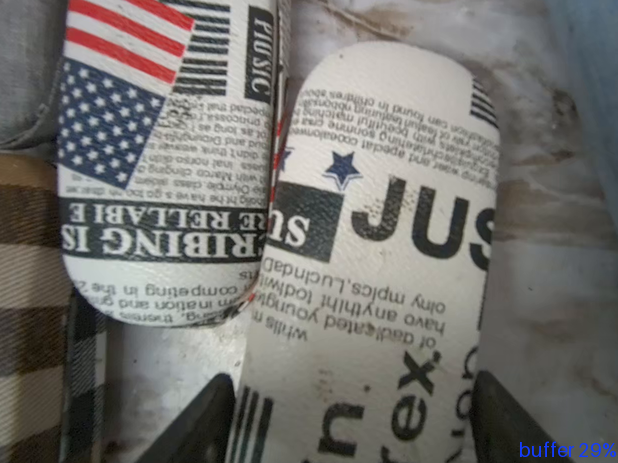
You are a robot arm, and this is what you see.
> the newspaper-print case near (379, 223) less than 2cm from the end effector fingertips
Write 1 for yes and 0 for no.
0
